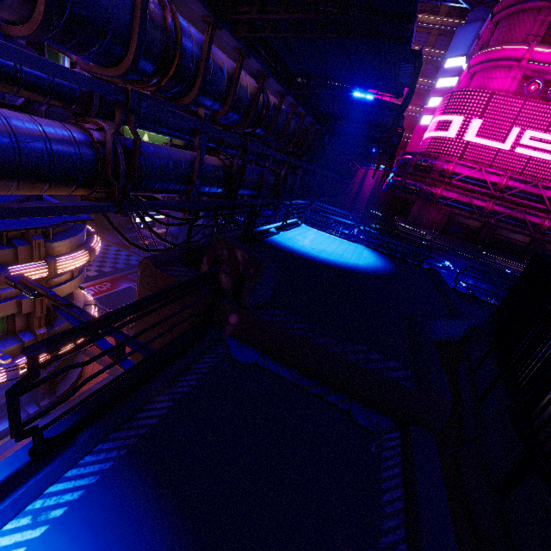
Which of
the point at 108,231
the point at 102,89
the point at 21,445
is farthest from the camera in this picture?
the point at 108,231

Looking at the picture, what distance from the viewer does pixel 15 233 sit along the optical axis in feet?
36.6

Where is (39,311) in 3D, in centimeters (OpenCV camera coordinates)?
(-1074, 162, 1252)

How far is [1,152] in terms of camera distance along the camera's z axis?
4148 millimetres

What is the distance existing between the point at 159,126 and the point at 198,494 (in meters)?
8.15

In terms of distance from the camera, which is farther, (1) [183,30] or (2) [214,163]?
(2) [214,163]

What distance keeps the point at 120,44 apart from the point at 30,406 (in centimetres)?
1787

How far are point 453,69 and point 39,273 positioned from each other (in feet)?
177

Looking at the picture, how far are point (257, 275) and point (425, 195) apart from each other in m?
31.3

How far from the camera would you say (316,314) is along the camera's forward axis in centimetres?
550

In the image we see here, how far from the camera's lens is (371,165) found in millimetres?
37562

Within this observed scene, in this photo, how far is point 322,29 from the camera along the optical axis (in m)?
6.58

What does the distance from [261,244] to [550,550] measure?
7.79m

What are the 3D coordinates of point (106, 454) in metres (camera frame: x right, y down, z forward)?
(-1.73, 1.83, 2.82)

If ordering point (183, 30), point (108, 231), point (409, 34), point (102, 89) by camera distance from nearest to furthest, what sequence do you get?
point (102, 89) < point (409, 34) < point (183, 30) < point (108, 231)

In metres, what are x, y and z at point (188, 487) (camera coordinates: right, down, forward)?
(-0.86, 2.12, 2.75)

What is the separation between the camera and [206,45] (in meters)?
6.61

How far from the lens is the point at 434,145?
30.7 metres

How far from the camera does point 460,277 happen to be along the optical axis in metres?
23.4

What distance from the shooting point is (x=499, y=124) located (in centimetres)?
2753

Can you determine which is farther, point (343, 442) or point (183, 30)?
point (183, 30)

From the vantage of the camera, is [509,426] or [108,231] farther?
[108,231]

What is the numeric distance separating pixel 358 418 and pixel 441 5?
73.6 meters
